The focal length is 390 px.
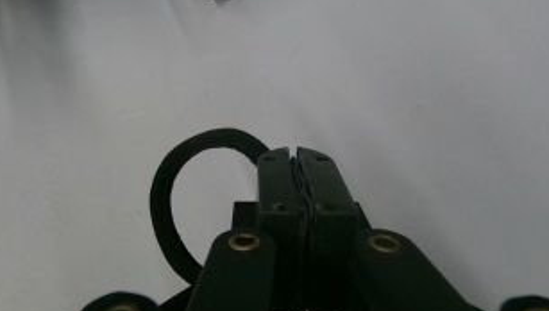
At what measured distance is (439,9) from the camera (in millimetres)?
197

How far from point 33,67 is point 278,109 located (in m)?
0.163

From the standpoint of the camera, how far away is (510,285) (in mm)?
150

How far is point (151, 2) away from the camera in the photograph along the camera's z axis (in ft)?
0.773

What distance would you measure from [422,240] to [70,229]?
0.540 feet

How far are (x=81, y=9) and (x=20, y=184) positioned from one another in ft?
0.392

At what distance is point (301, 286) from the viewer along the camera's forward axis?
0.259ft

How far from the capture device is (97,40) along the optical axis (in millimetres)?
232

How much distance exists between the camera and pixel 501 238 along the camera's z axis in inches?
6.14

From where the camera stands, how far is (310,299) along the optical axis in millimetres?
78

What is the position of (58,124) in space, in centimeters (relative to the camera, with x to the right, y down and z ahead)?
(-12.4, -1.8, 21.4)

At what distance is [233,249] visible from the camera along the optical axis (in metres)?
0.068

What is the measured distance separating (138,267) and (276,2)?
0.516 feet

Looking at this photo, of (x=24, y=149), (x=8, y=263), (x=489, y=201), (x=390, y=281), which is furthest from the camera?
(x=24, y=149)

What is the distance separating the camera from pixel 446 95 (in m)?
0.181

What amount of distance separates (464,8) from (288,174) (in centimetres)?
15.8

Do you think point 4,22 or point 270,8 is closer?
point 270,8

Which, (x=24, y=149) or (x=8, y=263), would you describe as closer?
(x=8, y=263)

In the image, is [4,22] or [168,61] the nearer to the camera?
[168,61]

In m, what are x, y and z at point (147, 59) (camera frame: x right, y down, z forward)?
(-0.074, -0.055, 0.220)

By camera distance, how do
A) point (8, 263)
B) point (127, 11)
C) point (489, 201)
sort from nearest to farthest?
point (489, 201) → point (8, 263) → point (127, 11)

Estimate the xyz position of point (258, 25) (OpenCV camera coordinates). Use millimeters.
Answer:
(-9, -72, 214)

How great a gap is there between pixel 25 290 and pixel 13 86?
0.127m
